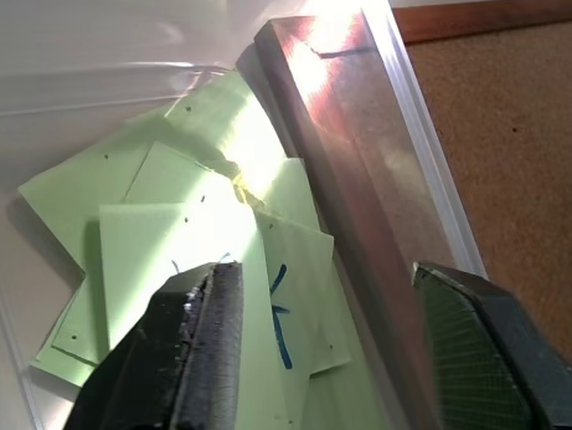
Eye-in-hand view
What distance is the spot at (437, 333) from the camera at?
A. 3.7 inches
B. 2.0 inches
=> A
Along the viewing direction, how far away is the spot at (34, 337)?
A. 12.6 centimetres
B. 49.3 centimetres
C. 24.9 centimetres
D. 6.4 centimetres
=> A
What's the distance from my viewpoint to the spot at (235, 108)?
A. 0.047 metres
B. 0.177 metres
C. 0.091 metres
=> B
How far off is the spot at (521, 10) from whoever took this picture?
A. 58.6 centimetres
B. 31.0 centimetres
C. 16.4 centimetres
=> B
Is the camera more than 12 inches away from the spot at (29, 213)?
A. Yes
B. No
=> B
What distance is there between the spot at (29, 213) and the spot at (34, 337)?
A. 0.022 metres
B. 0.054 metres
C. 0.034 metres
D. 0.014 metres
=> C
